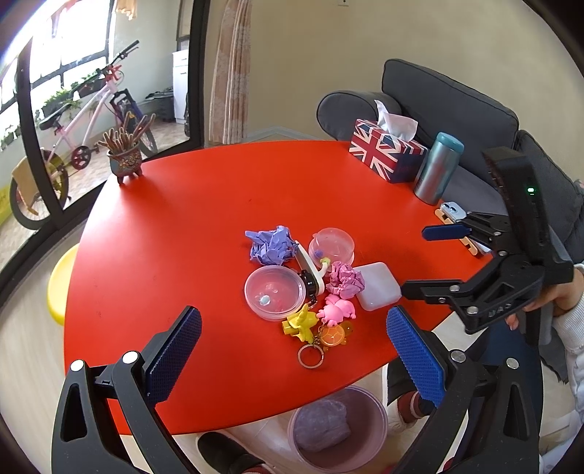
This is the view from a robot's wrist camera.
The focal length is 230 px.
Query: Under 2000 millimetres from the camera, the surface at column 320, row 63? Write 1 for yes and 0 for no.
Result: 1
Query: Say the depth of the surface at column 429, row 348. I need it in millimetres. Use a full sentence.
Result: The surface at column 429, row 348 lies at roughly 71 millimetres from the camera.
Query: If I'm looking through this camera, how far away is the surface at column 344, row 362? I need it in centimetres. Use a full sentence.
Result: The estimated depth of the surface at column 344, row 362 from the camera is 19.5 centimetres.
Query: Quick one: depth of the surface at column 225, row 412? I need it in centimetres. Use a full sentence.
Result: From the viewpoint of this photo, the surface at column 225, row 412 is 14.9 centimetres away.
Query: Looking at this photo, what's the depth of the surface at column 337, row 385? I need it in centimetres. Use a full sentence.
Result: The surface at column 337, row 385 lies at roughly 17.8 centimetres from the camera.
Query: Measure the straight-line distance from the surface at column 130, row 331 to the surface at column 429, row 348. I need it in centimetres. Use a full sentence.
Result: The segment joining the surface at column 130, row 331 and the surface at column 429, row 348 has a length of 25.6 centimetres.
